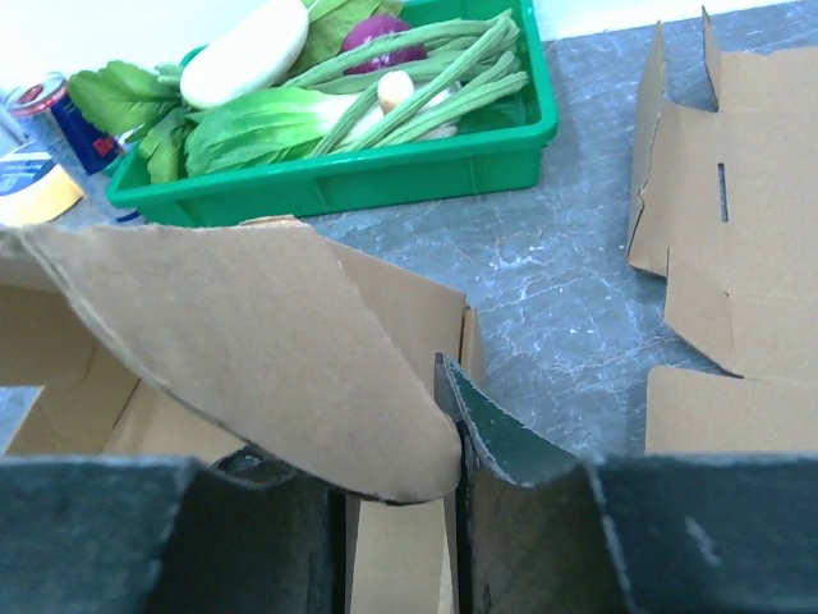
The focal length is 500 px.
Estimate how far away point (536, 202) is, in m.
0.388
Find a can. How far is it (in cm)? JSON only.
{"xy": [44, 108], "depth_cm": 38.6}
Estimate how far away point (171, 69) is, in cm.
47.5
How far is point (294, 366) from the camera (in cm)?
7.3
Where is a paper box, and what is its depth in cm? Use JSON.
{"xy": [725, 178], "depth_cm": 36.0}
